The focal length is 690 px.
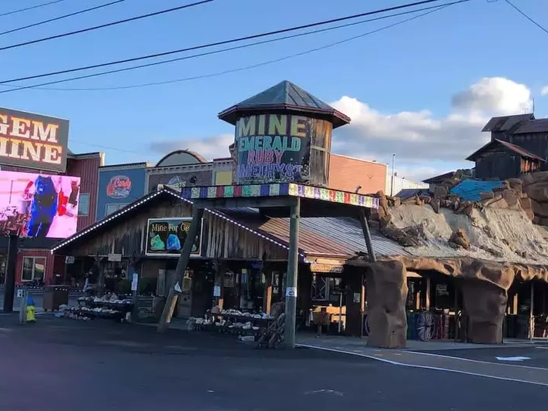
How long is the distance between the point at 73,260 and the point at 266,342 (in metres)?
14.5

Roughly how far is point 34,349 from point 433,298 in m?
19.3

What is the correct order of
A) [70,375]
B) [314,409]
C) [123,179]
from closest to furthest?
[314,409]
[70,375]
[123,179]

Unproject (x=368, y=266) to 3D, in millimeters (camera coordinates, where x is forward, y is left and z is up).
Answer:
(21862, -2962, -1918)

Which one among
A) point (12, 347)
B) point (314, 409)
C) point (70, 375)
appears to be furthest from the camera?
point (12, 347)

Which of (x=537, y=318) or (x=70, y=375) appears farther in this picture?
(x=537, y=318)

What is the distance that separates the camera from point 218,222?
24.3 m

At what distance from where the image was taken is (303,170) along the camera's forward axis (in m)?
21.4

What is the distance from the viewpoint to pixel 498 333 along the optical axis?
79.2 feet

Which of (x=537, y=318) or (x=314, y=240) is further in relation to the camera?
(x=537, y=318)

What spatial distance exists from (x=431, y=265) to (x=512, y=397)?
11078mm

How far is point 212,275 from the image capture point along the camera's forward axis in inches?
1130

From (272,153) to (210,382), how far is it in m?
10.4

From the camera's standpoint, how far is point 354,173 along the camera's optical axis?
56170 mm

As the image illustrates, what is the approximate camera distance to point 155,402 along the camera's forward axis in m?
10.0

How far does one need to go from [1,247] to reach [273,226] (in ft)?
108

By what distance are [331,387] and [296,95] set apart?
454 inches

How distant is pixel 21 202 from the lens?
37.1 metres

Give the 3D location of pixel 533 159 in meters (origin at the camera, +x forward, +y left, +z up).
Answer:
(52.41, -19.56, 3.48)

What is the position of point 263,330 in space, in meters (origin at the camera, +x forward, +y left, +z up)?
(19.94, 0.29, -3.59)

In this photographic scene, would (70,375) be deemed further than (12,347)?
No

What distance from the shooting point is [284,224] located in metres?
25.5

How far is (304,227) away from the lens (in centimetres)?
2645
